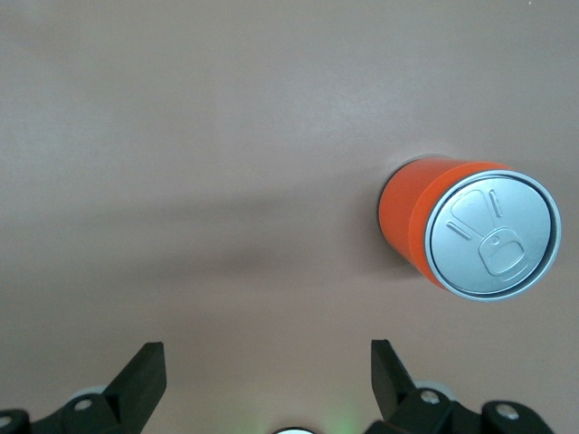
1. Quick one: depth of point (171, 363) (millimeters)? Leave out the unit.
680
2. Please give distance of point (55, 40) from point (344, 43). In millimeters, please. Leave out the unit.
466
3. Is point (344, 43) less than 370 mm away from where the picture was taken?
no
4. Can you tell how far point (55, 40) is from the camera (millimeters)? Leave out the unit.
561
5. Give the depth of point (509, 72) relative to the camera. In millimeters, please. Leave out the unit.
568
6. What is the distance between point (509, 72) and point (151, 42), measured point to point (millimeters)? Leave out the unit.
586
